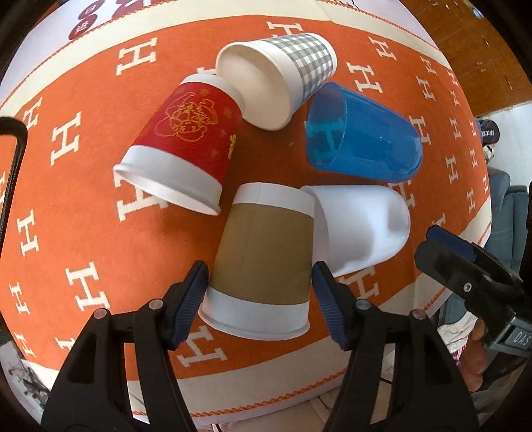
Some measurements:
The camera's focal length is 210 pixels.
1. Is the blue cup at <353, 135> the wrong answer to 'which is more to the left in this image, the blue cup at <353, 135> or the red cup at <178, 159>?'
yes
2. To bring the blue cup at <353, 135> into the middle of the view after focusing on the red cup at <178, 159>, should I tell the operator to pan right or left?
right
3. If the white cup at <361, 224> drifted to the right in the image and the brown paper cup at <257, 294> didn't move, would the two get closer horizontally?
no
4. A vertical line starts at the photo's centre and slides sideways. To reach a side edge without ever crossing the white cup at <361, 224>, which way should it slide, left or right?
left
